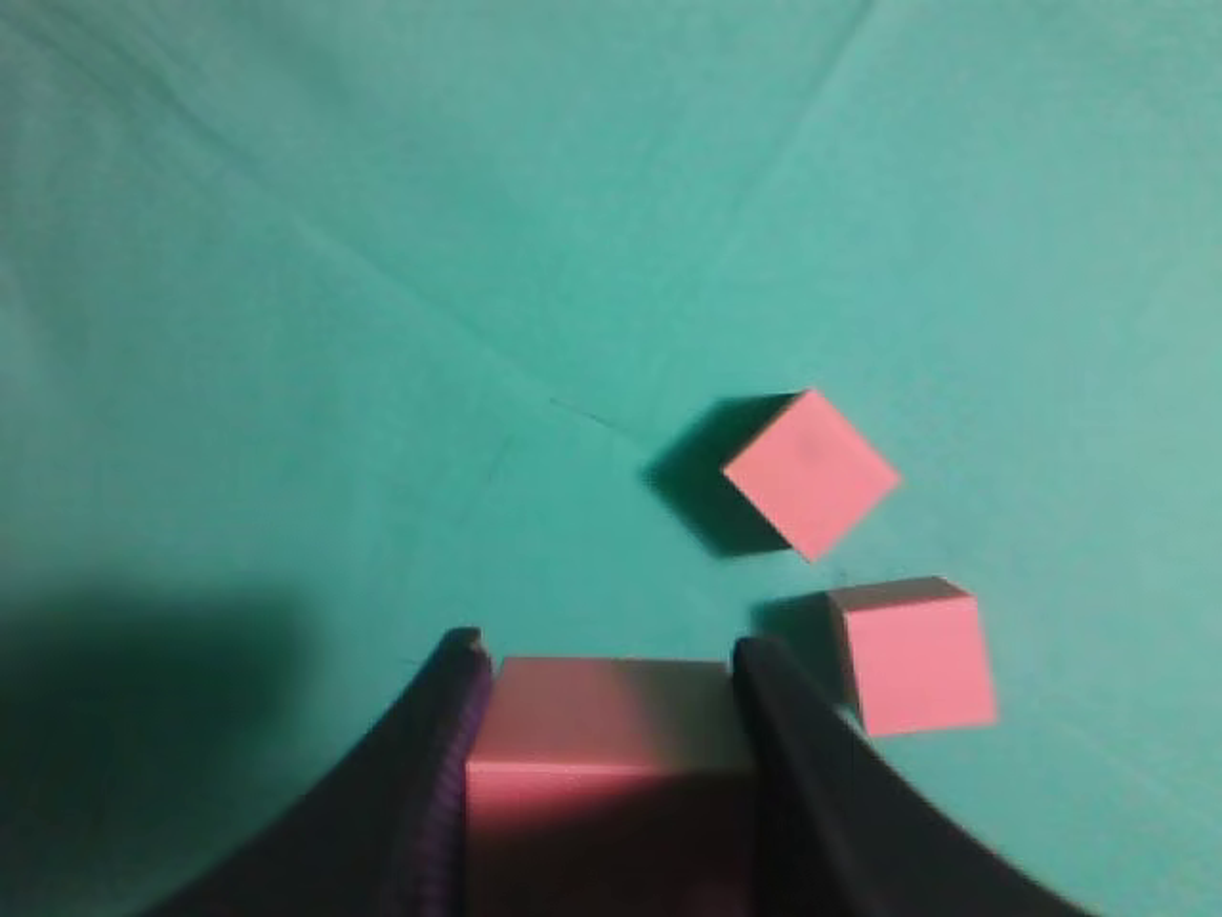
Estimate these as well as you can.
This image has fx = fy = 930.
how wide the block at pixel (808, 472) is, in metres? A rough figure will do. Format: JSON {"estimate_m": 0.03}
